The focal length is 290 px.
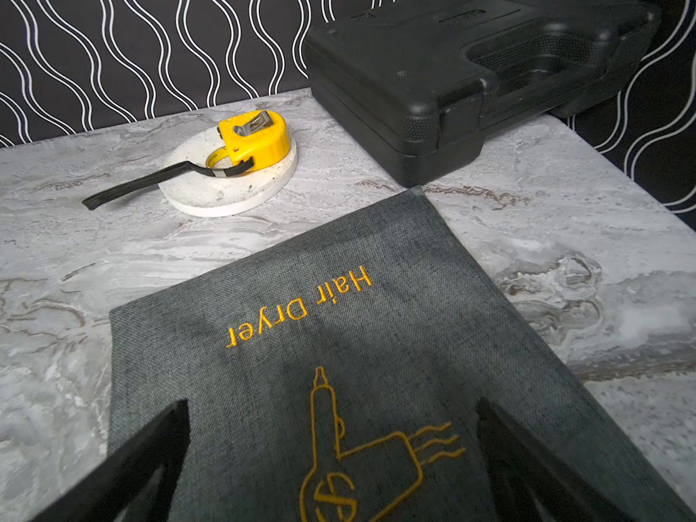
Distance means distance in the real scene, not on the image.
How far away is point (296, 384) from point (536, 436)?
0.111 meters

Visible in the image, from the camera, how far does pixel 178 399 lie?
0.149 metres

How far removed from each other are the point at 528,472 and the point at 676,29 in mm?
297

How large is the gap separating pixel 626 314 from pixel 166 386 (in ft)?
0.819

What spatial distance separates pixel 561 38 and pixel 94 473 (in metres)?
0.372

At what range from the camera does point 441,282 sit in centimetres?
18.1

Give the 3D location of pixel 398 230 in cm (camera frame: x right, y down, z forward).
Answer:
(3.5, -2.0, 20.8)

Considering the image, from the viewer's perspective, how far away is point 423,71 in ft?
0.683

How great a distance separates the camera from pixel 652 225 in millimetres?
200

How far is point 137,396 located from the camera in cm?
15.1

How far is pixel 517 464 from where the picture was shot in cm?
7.7

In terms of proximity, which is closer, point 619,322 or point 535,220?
point 619,322

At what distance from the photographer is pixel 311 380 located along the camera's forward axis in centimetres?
15.1

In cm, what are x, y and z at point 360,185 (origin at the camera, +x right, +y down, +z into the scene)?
(1.0, -5.8, 24.1)

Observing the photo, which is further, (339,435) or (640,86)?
(640,86)

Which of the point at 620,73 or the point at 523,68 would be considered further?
the point at 523,68

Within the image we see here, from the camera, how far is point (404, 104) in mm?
192
